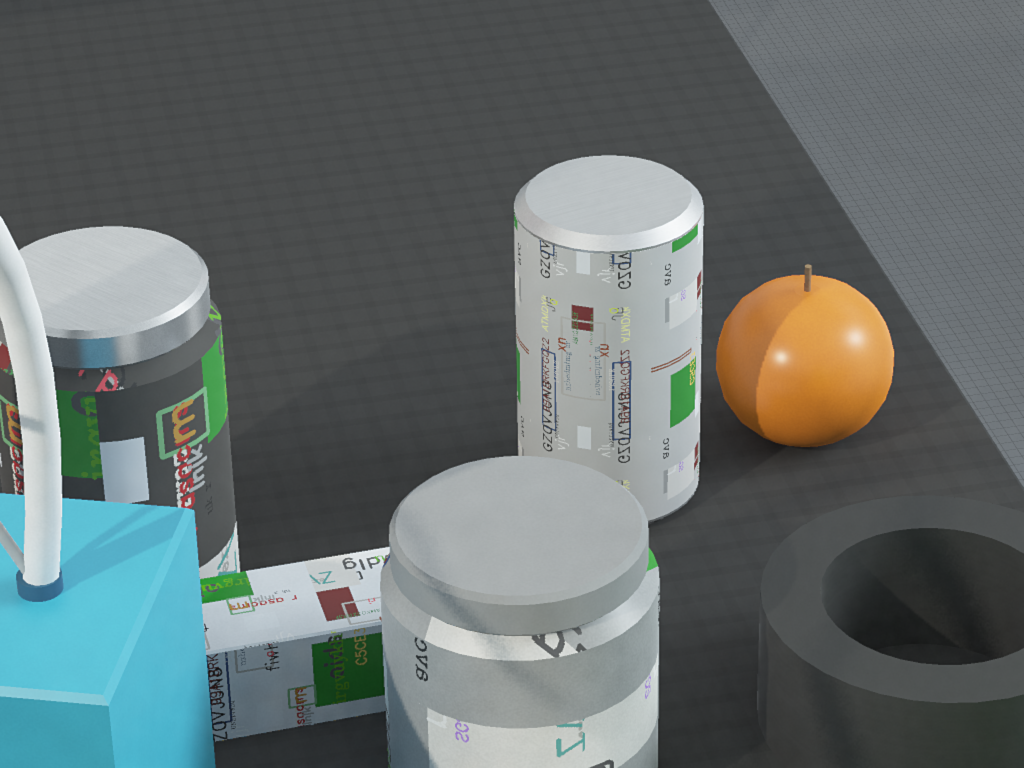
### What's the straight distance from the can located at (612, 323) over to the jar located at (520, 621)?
17.8 centimetres

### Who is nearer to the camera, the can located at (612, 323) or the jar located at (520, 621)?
the jar

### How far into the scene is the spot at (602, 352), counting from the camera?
111.7 centimetres

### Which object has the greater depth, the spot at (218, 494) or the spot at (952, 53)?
the spot at (952, 53)

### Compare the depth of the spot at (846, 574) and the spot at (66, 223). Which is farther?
the spot at (66, 223)

